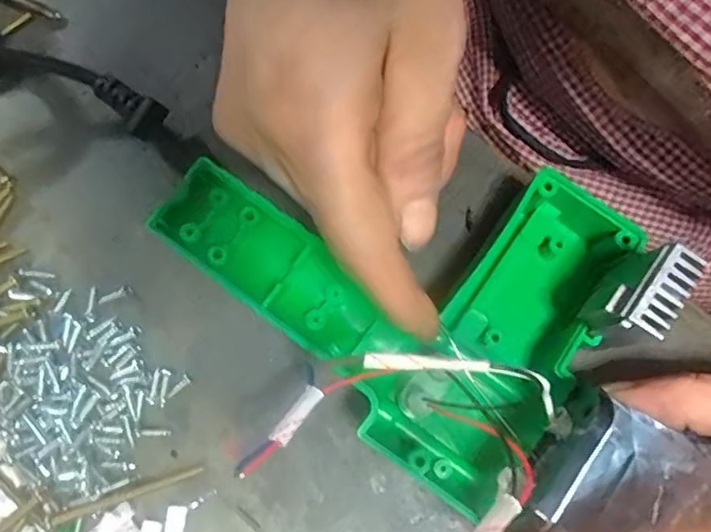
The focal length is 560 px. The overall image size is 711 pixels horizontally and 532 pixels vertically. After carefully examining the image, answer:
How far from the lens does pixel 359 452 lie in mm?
207

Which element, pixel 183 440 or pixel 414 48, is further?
pixel 183 440

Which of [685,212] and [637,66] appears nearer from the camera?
[637,66]

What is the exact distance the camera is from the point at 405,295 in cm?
16.5

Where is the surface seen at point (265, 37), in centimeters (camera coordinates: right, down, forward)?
(-2.2, -5.5, 13.7)

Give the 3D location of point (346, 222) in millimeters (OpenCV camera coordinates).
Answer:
(-2, -11, 145)

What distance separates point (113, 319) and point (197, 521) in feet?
0.27

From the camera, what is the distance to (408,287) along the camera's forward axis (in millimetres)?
164

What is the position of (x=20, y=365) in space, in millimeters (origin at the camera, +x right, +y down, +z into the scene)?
(-128, 38, 205)

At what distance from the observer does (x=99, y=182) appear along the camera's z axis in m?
0.23

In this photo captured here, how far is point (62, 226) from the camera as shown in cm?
22.9

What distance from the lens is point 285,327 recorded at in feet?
0.62

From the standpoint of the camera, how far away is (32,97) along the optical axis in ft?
0.80

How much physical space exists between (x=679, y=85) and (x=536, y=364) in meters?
0.12

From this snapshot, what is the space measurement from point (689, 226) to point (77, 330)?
32.6 centimetres

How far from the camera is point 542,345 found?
0.21 meters

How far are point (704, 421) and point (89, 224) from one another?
235 mm

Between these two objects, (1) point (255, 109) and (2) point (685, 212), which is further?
(2) point (685, 212)

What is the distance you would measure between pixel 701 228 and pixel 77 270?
0.33 m

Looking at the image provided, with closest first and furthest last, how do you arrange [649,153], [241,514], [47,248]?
[241,514]
[47,248]
[649,153]

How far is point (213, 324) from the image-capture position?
217 mm

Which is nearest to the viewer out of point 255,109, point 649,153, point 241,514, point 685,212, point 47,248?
point 255,109

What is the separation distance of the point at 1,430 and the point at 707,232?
0.37 metres
